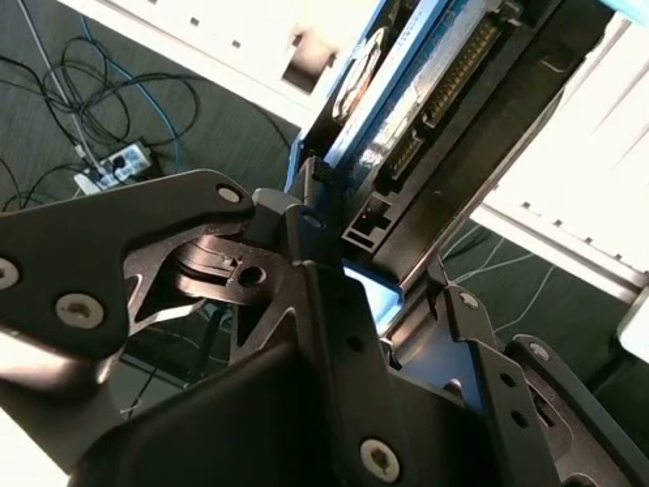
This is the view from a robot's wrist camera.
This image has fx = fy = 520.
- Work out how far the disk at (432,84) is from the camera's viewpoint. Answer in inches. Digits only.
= 4.7
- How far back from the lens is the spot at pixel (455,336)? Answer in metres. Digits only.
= 0.116
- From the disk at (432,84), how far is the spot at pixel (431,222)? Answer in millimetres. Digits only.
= 34
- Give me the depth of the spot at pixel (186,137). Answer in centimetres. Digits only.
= 131.3
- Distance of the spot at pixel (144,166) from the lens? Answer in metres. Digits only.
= 1.333
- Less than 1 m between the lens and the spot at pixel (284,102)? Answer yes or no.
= yes
